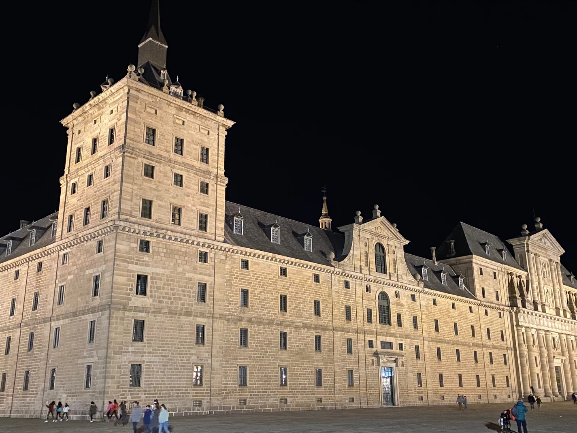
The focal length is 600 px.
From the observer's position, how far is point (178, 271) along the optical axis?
42.8 meters

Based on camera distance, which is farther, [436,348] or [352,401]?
[436,348]

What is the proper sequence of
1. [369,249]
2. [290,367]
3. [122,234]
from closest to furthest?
[122,234], [290,367], [369,249]

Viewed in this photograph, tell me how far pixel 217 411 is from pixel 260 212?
20007 mm

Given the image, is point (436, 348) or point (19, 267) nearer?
point (19, 267)

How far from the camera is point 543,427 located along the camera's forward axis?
99.9 ft

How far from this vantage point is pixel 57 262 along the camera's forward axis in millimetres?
45780

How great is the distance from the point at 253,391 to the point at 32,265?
20.8 meters

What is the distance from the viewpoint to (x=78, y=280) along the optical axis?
42580 millimetres

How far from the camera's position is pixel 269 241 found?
172ft

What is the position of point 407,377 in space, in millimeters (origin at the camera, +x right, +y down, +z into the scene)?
(12024, 16219, 59909)

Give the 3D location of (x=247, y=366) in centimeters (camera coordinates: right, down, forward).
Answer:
(-311, 1136, 4535)

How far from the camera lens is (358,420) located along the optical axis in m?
35.3

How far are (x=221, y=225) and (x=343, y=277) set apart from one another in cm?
1508

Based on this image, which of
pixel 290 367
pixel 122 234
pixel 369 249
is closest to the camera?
pixel 122 234

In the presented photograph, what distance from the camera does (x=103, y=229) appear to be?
40766mm

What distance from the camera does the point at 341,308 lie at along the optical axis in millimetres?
55041

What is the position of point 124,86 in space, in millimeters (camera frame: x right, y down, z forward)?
(-11866, -9417, 43595)

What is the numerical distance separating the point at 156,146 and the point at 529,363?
59.1 metres

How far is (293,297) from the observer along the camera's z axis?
167ft

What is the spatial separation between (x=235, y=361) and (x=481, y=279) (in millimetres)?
43313

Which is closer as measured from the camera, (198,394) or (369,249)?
(198,394)

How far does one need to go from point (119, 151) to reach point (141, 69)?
9872 millimetres
